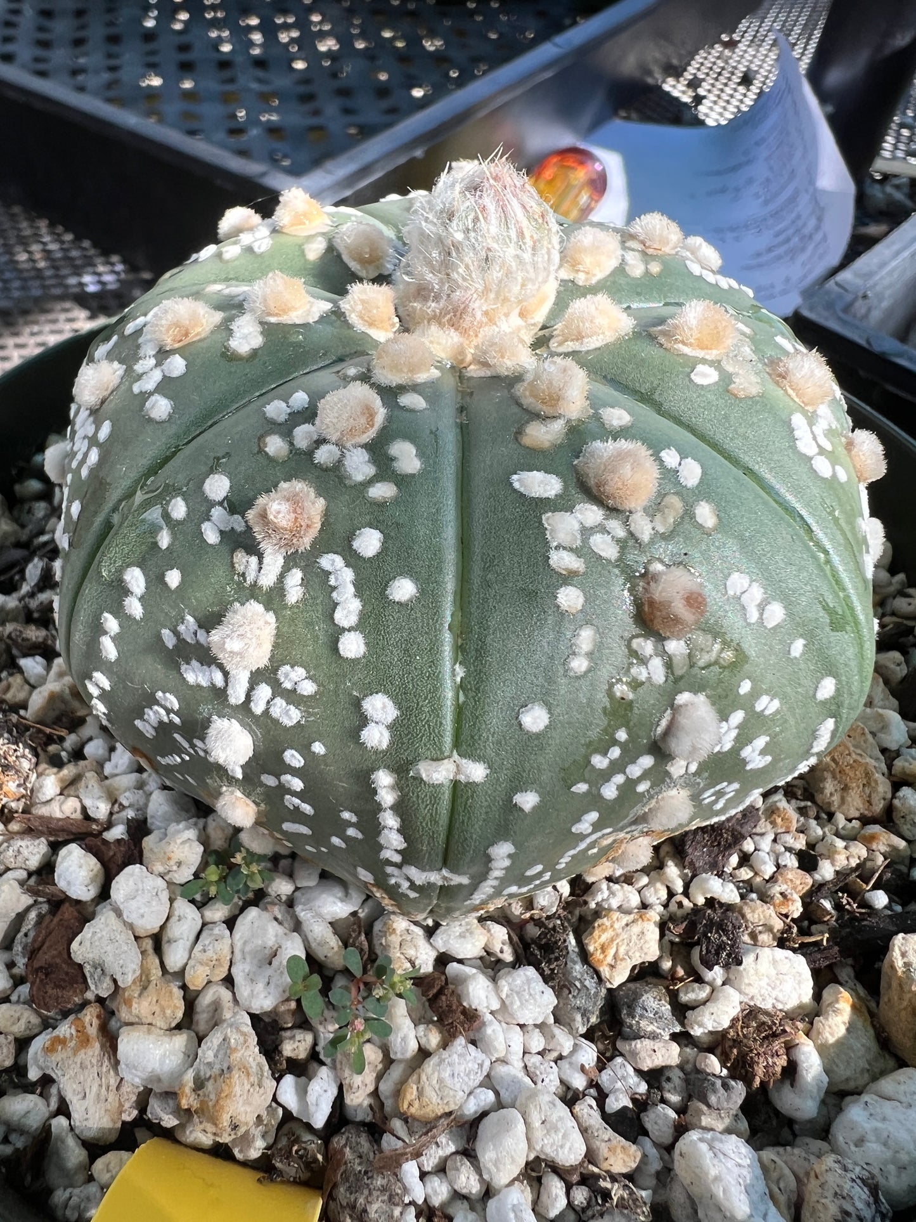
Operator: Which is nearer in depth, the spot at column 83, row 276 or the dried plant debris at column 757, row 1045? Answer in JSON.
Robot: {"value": "dried plant debris at column 757, row 1045"}
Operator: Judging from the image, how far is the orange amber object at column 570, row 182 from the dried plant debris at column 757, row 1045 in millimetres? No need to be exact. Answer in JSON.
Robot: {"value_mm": 121}
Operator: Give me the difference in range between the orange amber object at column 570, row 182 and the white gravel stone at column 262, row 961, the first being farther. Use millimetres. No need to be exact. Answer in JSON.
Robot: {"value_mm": 67}
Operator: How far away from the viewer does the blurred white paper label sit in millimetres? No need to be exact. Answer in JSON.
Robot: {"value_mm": 207}
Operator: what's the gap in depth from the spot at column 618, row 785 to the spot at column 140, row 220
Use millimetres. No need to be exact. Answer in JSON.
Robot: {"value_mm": 73}
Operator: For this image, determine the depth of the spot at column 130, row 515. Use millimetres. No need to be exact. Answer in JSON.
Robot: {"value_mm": 111}
